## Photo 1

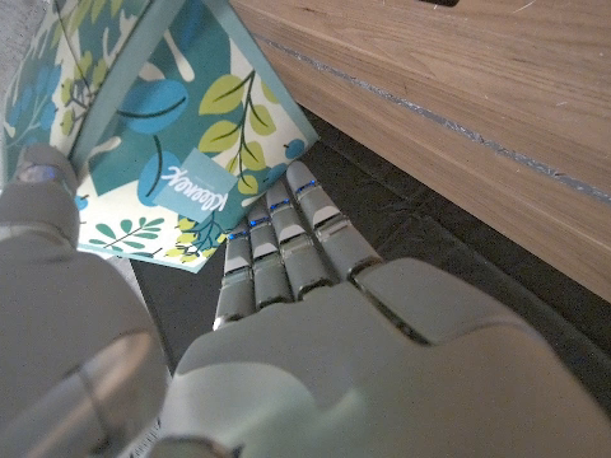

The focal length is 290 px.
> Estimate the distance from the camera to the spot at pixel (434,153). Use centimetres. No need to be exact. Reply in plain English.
Somewhere near 52 centimetres.
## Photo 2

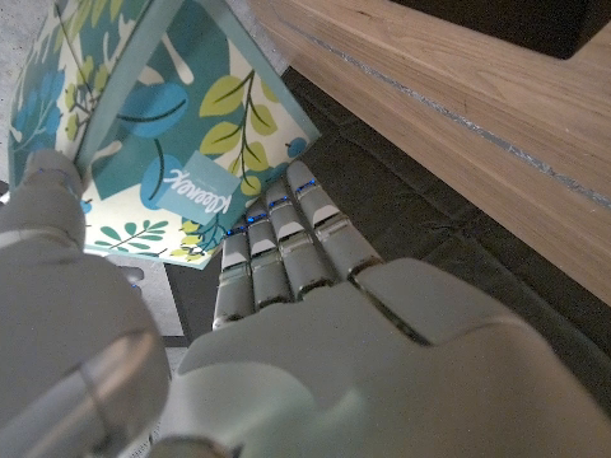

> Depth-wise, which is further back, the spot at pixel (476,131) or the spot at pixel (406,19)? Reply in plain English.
The farther one is the spot at pixel (476,131).
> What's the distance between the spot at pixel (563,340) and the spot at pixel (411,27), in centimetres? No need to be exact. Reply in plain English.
50 centimetres or so.
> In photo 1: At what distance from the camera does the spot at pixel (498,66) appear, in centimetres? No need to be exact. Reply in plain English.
It's about 29 centimetres away.
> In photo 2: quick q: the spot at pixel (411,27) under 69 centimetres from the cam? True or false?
true
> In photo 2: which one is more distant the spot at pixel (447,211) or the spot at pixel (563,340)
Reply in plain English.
I think the spot at pixel (447,211).
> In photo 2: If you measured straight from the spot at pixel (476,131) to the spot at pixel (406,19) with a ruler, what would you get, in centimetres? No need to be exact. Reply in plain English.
The distance is about 16 centimetres.
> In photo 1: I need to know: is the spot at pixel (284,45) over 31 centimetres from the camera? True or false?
true
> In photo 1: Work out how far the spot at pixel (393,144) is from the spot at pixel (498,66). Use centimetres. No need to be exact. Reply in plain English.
Roughly 33 centimetres.
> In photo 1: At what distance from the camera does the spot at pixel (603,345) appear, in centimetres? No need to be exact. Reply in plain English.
It's 50 centimetres away.
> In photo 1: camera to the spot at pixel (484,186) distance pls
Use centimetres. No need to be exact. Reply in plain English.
I'd estimate 49 centimetres.
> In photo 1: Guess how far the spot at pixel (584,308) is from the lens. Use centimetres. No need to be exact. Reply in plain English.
Approximately 53 centimetres.
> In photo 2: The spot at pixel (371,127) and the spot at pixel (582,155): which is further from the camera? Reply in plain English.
The spot at pixel (371,127).
